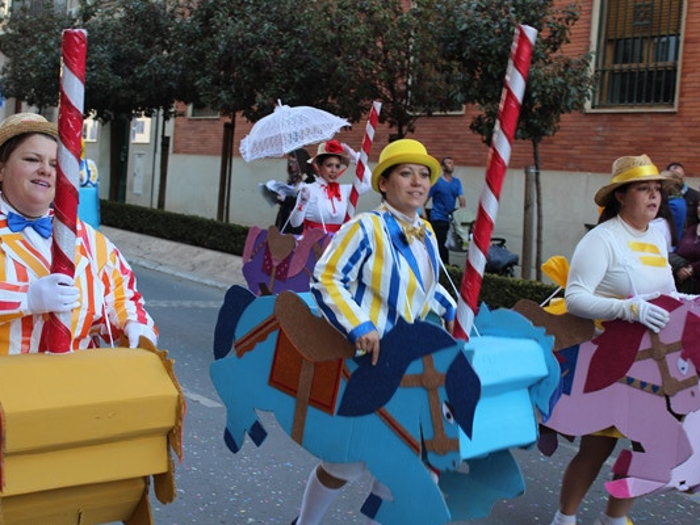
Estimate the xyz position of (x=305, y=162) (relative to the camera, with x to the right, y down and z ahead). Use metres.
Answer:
(-0.44, -1.00, 9.87)

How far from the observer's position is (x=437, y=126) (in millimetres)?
16523

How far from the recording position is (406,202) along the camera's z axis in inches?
150

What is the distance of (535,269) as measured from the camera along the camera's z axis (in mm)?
13757

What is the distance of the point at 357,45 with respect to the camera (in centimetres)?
1292

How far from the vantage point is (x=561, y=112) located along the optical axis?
36.3ft

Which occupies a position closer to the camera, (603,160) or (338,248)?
(338,248)

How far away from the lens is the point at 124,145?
2703cm

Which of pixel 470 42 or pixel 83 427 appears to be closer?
pixel 83 427

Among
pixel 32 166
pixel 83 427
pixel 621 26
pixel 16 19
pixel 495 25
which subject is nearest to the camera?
pixel 83 427

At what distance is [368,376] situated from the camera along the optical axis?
344 centimetres

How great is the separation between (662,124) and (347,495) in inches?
375

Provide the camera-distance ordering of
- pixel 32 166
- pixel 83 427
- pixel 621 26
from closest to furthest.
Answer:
pixel 83 427 → pixel 32 166 → pixel 621 26

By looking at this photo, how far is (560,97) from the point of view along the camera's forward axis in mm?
10838

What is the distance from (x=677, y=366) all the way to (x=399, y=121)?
9.74 meters

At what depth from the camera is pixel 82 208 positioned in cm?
931

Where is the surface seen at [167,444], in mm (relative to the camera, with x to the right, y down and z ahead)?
(-506, 504, 2757)

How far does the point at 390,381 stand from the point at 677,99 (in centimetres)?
1082

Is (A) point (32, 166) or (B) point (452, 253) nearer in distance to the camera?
(A) point (32, 166)

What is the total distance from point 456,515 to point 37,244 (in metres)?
1.91

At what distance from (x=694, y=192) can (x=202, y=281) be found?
21.3 feet

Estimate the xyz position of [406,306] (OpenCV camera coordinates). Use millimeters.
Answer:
(211, 164, 3720)

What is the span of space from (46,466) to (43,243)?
2.61ft
